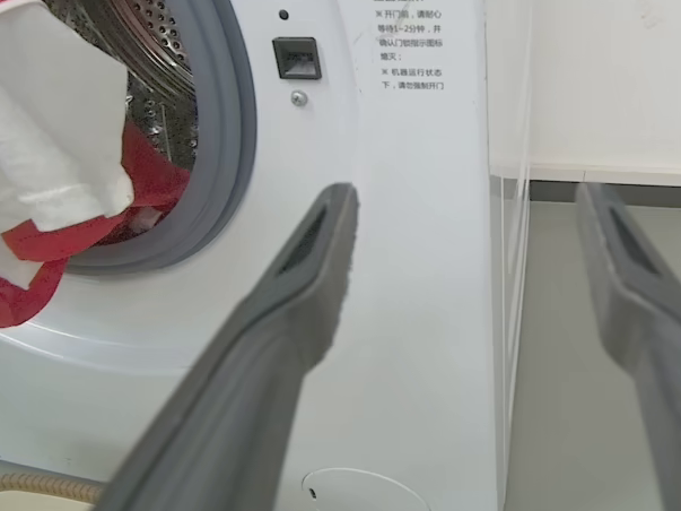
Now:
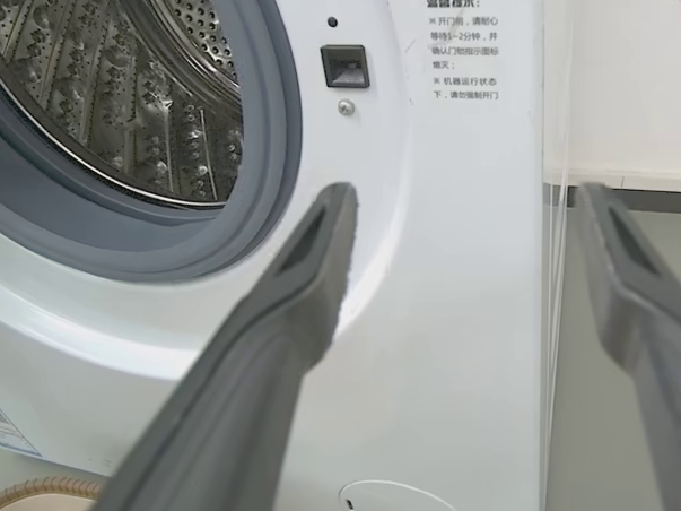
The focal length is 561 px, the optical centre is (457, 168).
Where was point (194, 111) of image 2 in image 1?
[155, 106]
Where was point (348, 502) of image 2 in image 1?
[311, 491]
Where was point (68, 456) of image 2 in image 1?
[25, 454]
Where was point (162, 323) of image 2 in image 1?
[124, 319]
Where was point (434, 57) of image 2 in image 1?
[381, 48]
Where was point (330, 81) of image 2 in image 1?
[282, 73]
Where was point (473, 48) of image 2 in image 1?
[418, 40]
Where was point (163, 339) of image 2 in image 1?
[126, 335]
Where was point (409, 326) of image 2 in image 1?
[365, 313]
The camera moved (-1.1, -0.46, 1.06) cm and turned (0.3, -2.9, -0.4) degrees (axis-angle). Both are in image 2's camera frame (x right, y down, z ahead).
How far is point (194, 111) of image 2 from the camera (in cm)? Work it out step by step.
Match in image 1: (155, 106)
Lens distortion: small
Without the rotation = (155, 106) rotated by (-0.3, 2.9, 0.4) degrees = (191, 109)
Disparity in x = 191 - 194 = -3 px, too small to triangulate
Depth by eye: about 71.9 cm
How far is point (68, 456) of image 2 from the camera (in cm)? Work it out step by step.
Match in image 1: (25, 454)
Lens distortion: too large to triangulate
Depth by eye: about 57.8 cm
